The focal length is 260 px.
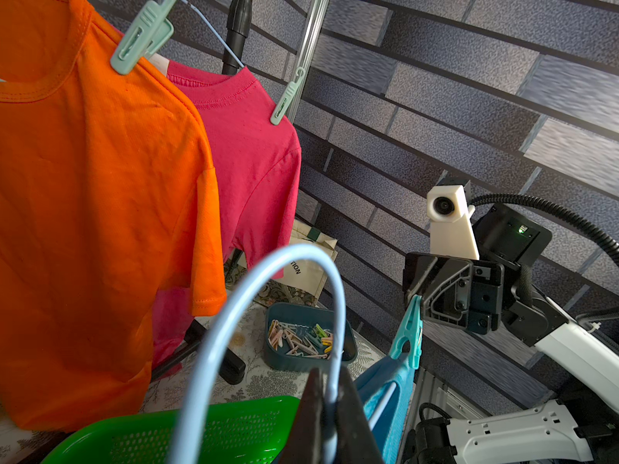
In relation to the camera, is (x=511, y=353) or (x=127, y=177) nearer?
(x=127, y=177)

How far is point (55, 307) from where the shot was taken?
1.178 ft

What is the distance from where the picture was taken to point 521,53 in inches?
20.81

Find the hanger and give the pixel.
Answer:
(299, 252)

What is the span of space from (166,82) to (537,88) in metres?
0.698

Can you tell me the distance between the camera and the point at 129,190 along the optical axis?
9.88 inches

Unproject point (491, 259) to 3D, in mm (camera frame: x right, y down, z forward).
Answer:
(224, 31, 307)

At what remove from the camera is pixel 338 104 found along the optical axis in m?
0.775

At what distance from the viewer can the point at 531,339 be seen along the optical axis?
31.0 centimetres

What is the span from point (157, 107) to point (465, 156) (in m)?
0.653

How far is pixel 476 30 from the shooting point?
56.3 centimetres

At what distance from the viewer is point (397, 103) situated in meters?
0.684

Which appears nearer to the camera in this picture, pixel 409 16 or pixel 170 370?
pixel 170 370

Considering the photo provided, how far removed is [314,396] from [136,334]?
374 mm

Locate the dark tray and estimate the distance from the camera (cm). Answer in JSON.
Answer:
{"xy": [291, 364], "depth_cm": 62.7}

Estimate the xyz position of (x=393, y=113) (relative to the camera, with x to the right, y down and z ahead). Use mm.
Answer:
(231, -303, 694)

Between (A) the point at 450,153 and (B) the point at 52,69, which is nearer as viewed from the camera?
(B) the point at 52,69

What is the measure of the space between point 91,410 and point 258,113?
490 mm

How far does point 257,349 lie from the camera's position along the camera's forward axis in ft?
2.168
